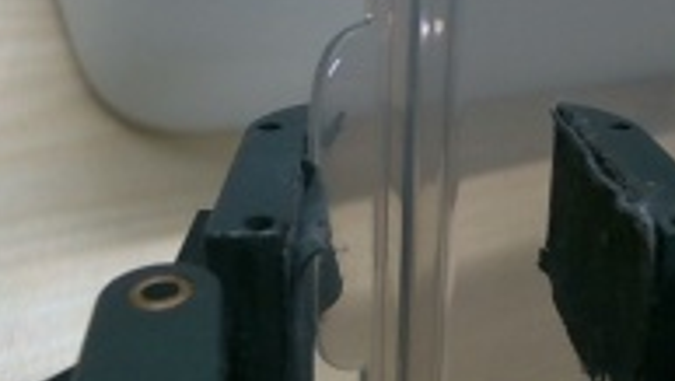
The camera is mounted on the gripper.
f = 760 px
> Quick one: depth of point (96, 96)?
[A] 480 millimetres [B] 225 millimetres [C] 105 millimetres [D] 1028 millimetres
B
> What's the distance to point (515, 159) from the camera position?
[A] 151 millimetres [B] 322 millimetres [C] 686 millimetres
A
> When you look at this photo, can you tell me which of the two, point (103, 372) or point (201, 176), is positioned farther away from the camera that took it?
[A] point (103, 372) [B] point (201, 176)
B
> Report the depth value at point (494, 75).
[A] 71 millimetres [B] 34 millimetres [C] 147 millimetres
C
